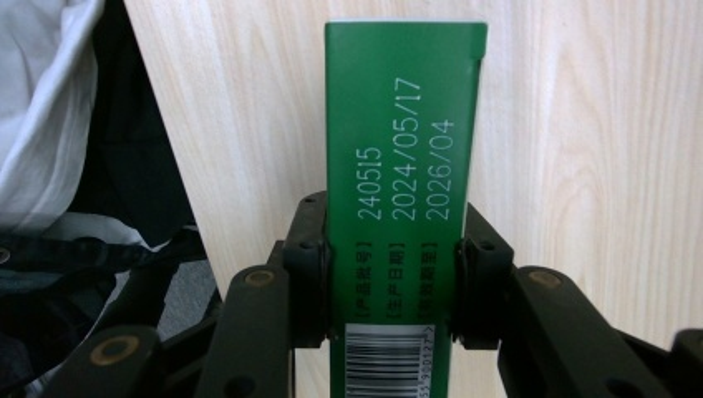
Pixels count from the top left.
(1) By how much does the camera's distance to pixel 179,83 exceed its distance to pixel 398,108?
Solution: About 136 millimetres further away.
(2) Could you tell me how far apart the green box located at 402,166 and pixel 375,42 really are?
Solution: It comes to 24 millimetres.
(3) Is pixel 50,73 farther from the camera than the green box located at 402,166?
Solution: yes
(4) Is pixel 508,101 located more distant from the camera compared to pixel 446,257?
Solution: yes
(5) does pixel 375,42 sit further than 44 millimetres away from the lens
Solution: yes
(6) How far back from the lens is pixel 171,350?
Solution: Close to 63 millimetres.
